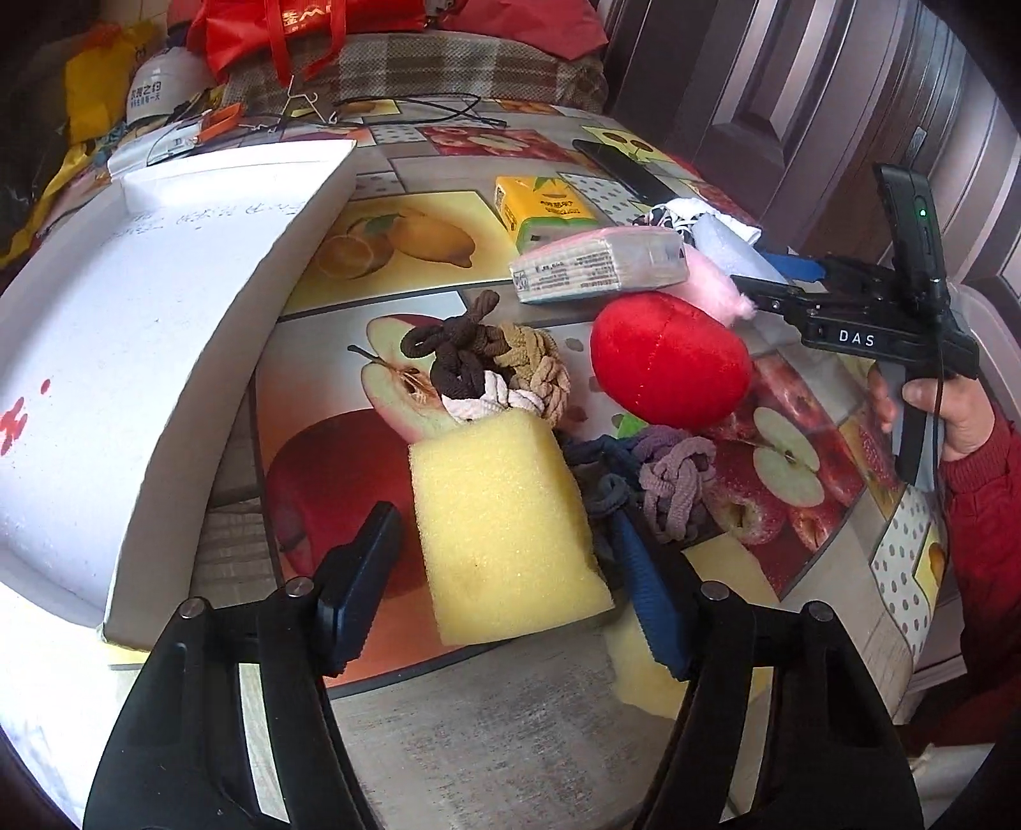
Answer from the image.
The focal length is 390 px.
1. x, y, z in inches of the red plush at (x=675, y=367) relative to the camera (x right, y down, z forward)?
2.4, -0.7, 5.1
